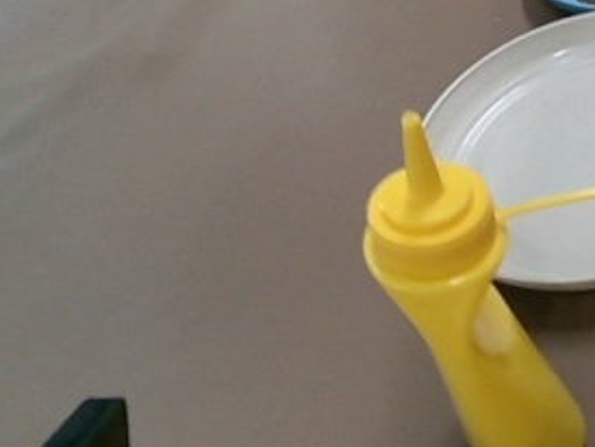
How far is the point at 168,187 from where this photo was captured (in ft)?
1.957

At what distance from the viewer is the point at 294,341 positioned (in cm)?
44.6

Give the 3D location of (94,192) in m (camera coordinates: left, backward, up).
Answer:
(0.143, -0.636, 0.025)

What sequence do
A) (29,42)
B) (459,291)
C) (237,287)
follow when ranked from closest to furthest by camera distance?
(459,291) → (237,287) → (29,42)

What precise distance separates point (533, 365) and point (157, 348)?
0.847ft

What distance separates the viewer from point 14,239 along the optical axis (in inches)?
25.21

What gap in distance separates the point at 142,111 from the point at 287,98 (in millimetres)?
140

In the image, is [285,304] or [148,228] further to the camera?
[148,228]

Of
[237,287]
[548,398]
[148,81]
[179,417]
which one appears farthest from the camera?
[148,81]

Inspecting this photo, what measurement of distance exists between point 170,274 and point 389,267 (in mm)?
306

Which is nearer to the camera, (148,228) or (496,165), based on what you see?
(496,165)

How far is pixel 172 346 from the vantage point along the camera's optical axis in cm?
48.7

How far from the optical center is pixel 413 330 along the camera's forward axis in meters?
0.412

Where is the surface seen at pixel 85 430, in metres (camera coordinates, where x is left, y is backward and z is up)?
(0.033, -0.147, -0.033)

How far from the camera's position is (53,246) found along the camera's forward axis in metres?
0.613

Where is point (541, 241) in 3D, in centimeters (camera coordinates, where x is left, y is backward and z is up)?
(-11.8, -39.9, -0.9)

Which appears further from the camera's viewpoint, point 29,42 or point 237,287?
point 29,42

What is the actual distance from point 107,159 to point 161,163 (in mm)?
59

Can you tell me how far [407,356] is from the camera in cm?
40.4

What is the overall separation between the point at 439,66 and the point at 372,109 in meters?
0.054

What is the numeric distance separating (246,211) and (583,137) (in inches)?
8.42

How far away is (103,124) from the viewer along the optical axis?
70.2 centimetres

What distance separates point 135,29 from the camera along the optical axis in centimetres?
80.5
